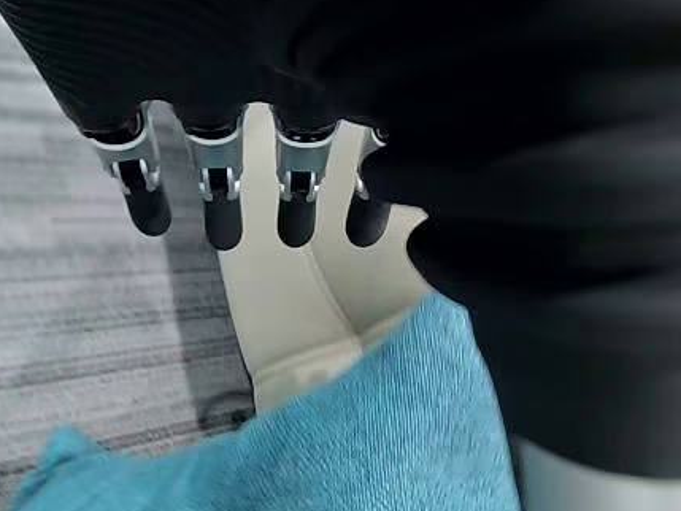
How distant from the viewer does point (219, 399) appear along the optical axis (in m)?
0.453

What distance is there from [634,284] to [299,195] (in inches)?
5.27

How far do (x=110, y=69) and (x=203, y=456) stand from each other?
147mm

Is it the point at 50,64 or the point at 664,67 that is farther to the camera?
the point at 50,64

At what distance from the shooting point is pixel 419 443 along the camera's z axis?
13.9 centimetres

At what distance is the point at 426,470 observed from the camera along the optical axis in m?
0.136

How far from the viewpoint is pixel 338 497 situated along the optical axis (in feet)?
0.453

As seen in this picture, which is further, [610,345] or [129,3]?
[129,3]

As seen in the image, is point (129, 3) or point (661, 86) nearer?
point (661, 86)

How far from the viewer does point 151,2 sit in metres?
0.077

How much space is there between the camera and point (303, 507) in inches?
5.58

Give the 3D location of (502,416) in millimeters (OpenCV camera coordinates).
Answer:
(23, 23, 72)

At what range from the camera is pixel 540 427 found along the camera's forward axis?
6.5 cm

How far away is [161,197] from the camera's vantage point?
0.547 feet

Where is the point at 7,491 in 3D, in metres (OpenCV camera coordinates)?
(-0.271, 0.190, 0.358)

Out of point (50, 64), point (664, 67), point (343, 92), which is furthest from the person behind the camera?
point (50, 64)

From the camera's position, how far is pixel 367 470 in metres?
0.139

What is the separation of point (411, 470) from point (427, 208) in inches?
3.71

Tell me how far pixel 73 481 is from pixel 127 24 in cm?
30.9

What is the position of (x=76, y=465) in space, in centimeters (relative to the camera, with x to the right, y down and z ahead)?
(-19.4, 15.4, 33.2)

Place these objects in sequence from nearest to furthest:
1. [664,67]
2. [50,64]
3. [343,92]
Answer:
[664,67] < [343,92] < [50,64]

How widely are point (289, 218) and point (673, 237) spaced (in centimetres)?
14.5

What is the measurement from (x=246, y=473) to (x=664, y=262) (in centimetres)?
14.0
